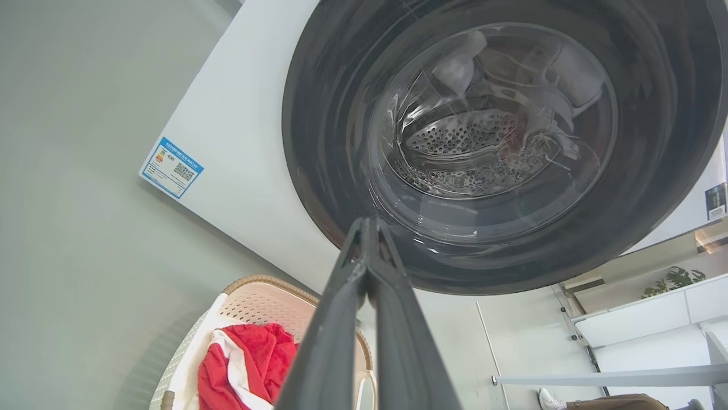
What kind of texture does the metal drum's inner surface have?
Dotted with small holes
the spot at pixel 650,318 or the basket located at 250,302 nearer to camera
The basket located at 250,302
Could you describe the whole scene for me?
The view is tilted, with a white washing machine and its big dark round door filling much of the upper part, and a gripper reaching in from the bottom. A light-coloured basket holding red and white fabric sits on the grey floor beside the machine. Off to the right are a rail, some greenery and part of a person wearing a shoe.
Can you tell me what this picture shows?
A dark gripper points toward the round door of a white front-loading washing machine, with a basket of laundry nearby.
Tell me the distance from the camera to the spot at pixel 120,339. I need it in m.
0.357 m
